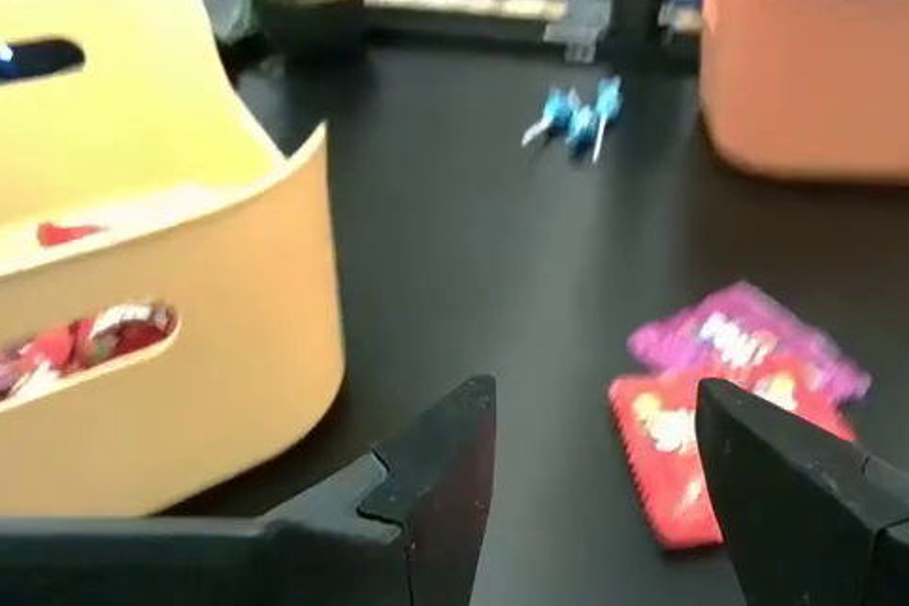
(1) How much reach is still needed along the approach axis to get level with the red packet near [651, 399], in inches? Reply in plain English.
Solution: Along the gripper's pointing direction, the red packet near [651, 399] lies ahead of the fingertips by 5.0 in.
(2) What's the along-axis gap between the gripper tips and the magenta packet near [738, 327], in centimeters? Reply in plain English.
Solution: The approach depth from the fingertips to the magenta packet near [738, 327] is about 17.5 cm.
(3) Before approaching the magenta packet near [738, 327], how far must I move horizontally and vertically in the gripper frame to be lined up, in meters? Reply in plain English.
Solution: To center the magenta packet near [738, 327] on the tool axis, the gripper moves 0.084 m right and 0.056 m down.
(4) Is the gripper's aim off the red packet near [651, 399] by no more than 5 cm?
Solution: No
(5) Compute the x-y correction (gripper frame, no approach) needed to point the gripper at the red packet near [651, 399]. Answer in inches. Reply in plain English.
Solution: To center the red packet near [651, 399] on the tool axis, the gripper moves 1.4 in right and 2.7 in down.
